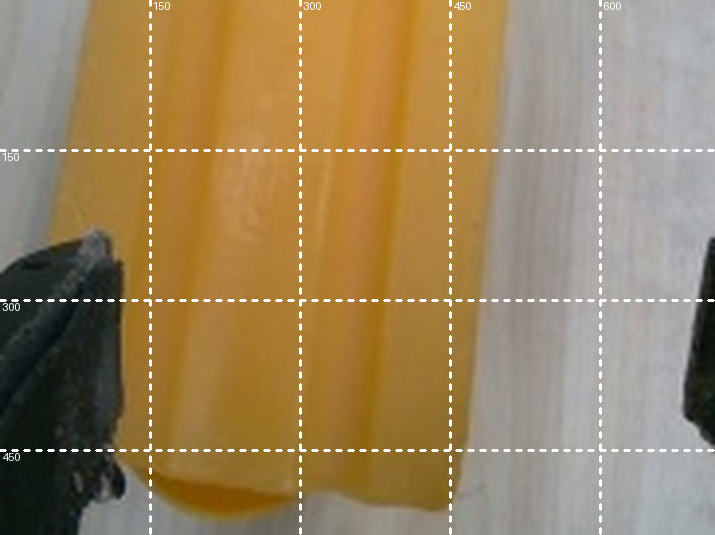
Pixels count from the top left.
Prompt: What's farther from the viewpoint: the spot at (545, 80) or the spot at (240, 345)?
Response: the spot at (545, 80)

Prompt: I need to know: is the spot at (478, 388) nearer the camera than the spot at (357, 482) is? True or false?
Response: false

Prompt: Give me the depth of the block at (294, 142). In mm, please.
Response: 136mm

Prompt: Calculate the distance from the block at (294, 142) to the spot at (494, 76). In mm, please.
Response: 34mm

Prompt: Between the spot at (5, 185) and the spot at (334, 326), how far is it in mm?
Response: 137mm

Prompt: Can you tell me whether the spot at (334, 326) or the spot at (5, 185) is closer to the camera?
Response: the spot at (334, 326)

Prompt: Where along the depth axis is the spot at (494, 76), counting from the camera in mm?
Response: 138mm

